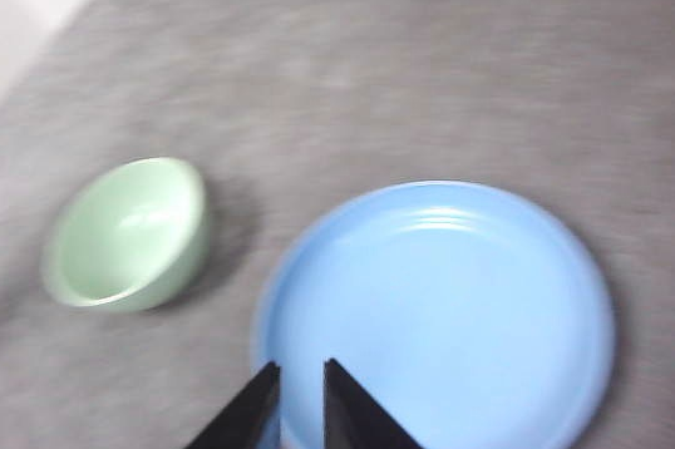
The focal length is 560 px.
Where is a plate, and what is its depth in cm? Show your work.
Location: (461, 302)
Edge pixels: (257, 314), (612, 352)
Apparent size = √((612 − 257)² + (352 − 314)²) = 357 px
Actual size ≈ 20.2 cm
Distance from the camera = focal length × actual size / apparent size = 560 × 20.2 / 357 = 31.7 cm
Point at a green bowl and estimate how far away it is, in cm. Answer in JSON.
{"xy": [129, 242], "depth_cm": 50.5}
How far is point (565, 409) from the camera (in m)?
0.288
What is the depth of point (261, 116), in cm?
53.5
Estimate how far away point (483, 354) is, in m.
0.325
